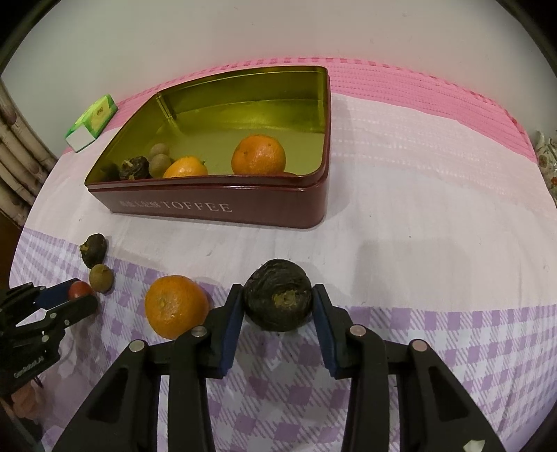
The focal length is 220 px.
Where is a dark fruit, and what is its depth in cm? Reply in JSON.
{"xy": [277, 292], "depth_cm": 10.6}
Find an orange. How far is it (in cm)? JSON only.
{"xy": [177, 305], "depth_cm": 10.5}
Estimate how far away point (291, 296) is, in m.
0.106
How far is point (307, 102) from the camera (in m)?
0.216
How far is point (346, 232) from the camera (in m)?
0.141
